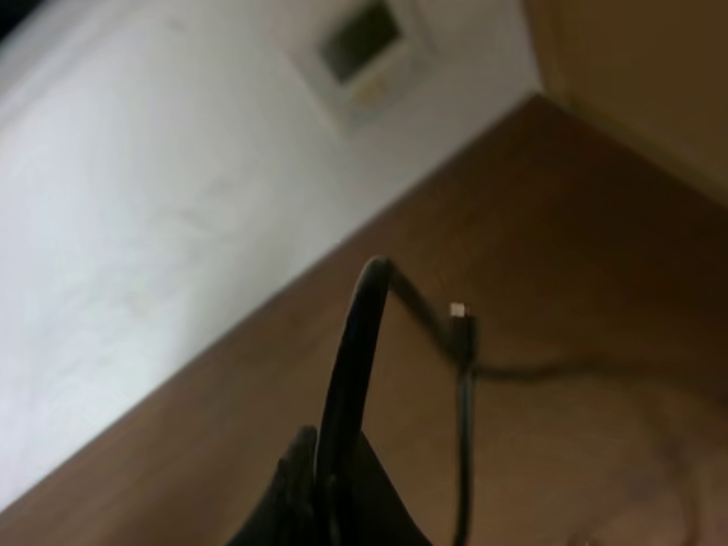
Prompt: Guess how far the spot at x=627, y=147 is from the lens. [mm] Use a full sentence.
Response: From the viewpoint of this photo, the spot at x=627, y=147 is 553 millimetres away.

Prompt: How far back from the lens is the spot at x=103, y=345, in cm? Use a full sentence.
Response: From the viewpoint of this photo, the spot at x=103, y=345 is 59.7 centimetres away.

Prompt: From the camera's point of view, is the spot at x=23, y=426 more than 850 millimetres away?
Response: No.

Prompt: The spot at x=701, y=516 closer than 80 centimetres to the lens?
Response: Yes.

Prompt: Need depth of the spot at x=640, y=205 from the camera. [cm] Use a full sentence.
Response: The range from the camera to the spot at x=640, y=205 is 51.6 centimetres.

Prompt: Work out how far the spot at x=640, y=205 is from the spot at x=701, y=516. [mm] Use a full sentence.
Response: The segment joining the spot at x=640, y=205 and the spot at x=701, y=516 has a length of 287 millimetres.

